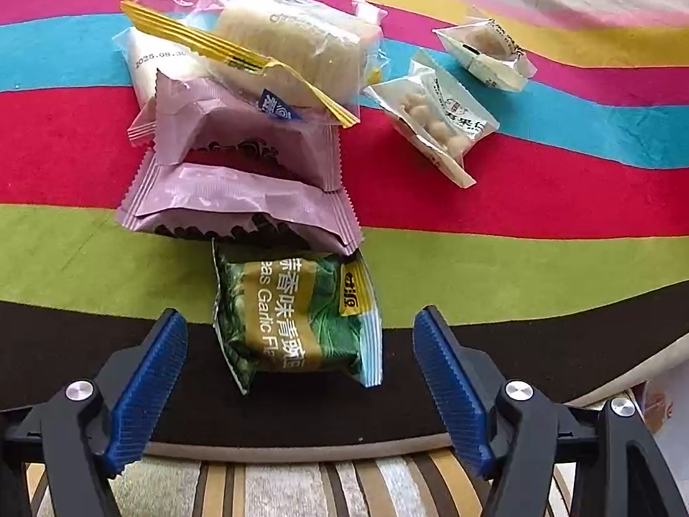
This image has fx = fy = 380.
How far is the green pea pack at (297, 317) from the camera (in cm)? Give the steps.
True size ≈ 4.0 cm
Endpoints: (295, 253), (299, 372)
Size in the image = √((299 - 295)² + (372 - 253)²) = 119 px
Distance = focal length × true size / size in the image = 380 × 4.0 / 119 = 12.8 cm
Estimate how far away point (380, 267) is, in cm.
15.5
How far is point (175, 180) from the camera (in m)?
0.125
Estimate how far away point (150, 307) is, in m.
0.131
